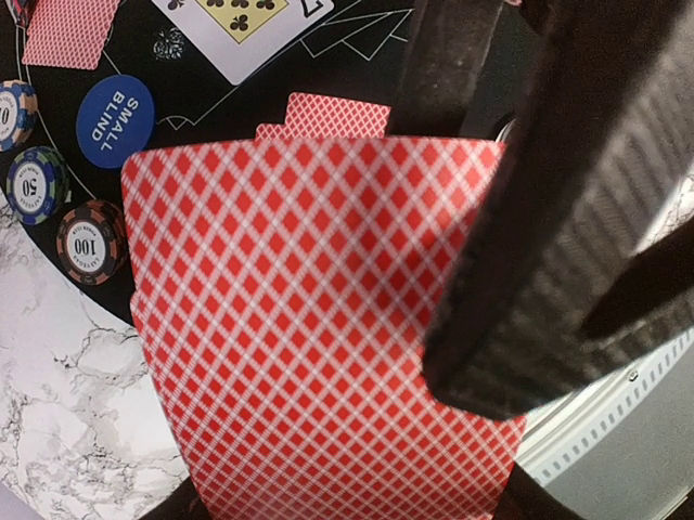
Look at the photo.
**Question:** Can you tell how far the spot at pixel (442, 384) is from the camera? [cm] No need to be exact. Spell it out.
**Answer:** three centimetres

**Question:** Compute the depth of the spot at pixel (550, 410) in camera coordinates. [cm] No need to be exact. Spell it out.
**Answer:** twenty-three centimetres

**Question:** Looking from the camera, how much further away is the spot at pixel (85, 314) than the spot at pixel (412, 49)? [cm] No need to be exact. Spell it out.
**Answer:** thirteen centimetres

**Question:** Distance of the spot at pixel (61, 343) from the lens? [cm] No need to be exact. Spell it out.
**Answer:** eighteen centimetres

